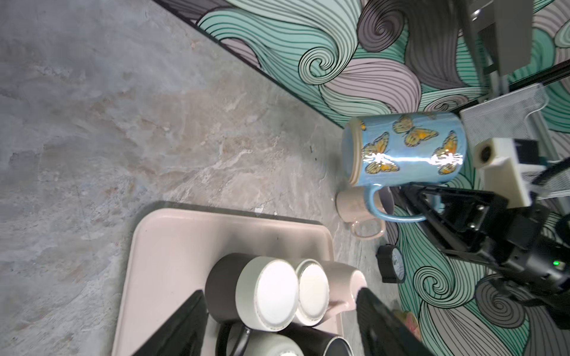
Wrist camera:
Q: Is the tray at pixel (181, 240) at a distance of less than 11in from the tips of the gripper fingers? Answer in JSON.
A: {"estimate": true}
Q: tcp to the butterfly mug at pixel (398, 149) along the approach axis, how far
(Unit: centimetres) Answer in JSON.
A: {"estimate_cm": 15.1}
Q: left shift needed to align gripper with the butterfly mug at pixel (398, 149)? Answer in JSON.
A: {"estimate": false}
